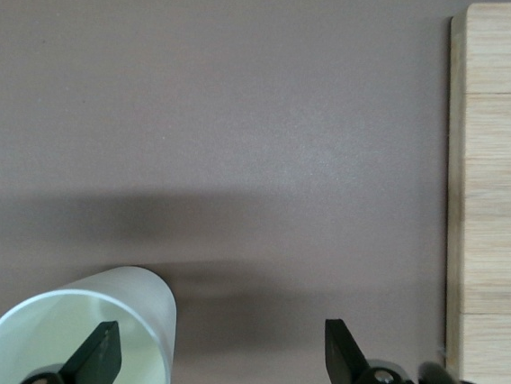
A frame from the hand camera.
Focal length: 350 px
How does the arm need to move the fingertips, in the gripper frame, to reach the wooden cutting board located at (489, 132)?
right by 0.157 metres, up by 0.093 metres, forward by 0.051 metres
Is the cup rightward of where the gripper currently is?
no
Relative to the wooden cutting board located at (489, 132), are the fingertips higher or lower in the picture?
lower
